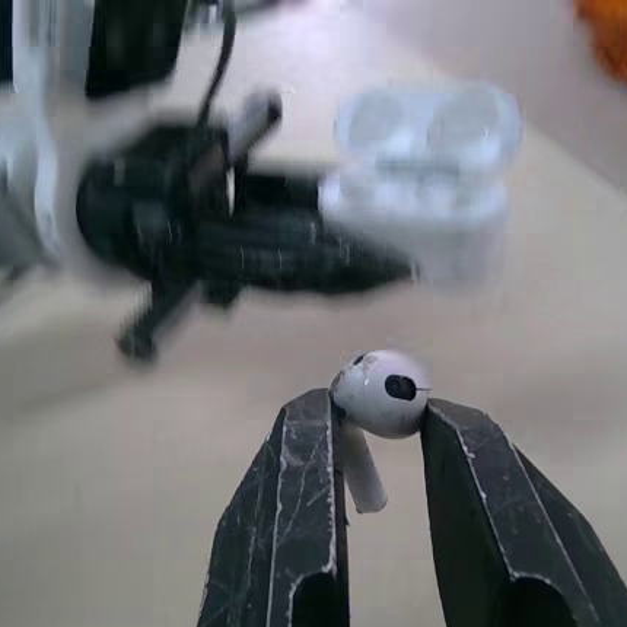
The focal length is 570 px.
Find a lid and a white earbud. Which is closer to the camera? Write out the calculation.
Lid: pixel (461, 127), depth ≈ 14.5 cm
White earbud: pixel (379, 392), depth ≈ 9.3 cm
Compare the depths: 9.3 < 14.5
Closer: white earbud
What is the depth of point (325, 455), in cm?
7.4
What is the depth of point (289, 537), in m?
0.061
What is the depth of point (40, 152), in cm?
18.0
